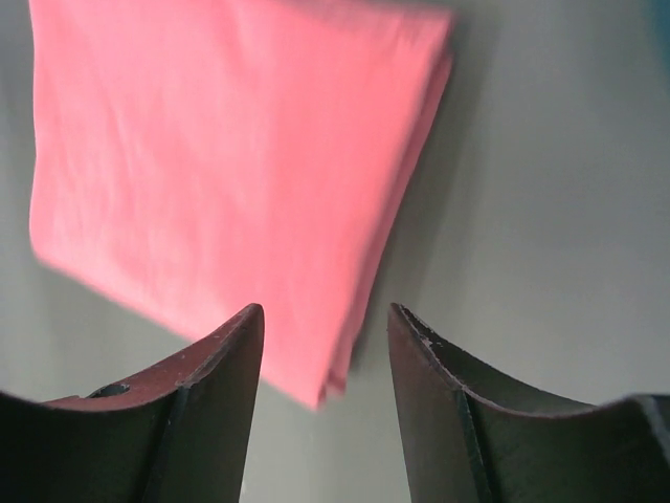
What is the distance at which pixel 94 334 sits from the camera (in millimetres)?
345

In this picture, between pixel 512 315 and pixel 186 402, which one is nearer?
pixel 186 402

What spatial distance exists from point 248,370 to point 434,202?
5.51 inches

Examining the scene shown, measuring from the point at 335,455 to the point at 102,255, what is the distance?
21.0cm

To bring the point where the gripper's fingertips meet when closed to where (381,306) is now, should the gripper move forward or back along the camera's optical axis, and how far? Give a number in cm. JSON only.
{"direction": "forward", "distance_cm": 9.1}

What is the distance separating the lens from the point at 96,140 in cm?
27.2

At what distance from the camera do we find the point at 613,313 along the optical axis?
0.198 meters

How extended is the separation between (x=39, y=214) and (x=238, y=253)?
0.557 ft

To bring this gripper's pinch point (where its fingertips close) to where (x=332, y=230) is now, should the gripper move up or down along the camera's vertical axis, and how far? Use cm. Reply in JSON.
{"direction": "up", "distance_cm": 3.6}

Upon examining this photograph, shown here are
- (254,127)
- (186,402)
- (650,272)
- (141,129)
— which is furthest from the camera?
(141,129)

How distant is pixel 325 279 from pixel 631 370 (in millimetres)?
161

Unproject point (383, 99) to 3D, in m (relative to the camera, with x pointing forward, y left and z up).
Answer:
(0.210, -0.025, 0.081)

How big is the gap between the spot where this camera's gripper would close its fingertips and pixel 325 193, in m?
0.096

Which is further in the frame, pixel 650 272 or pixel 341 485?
pixel 341 485

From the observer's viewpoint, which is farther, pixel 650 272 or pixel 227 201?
pixel 227 201

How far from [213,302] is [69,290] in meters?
0.172

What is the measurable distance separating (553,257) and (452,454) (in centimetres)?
16.1

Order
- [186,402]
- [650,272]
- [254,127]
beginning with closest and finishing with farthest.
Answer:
[186,402] < [650,272] < [254,127]

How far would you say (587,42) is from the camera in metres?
0.182

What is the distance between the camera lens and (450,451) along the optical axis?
0.074m

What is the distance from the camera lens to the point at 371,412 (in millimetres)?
257

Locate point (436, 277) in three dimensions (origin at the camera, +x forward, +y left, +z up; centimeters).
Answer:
(22.5, -5.6, -1.1)

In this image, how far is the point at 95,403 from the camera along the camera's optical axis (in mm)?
61

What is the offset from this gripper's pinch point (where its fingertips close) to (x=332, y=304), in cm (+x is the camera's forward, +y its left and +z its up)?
(8.6, -0.3, -0.6)

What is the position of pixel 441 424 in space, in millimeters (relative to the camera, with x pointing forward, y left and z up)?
(80, -21, -33)

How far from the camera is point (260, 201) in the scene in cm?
23.7

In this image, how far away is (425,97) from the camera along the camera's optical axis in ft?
0.674
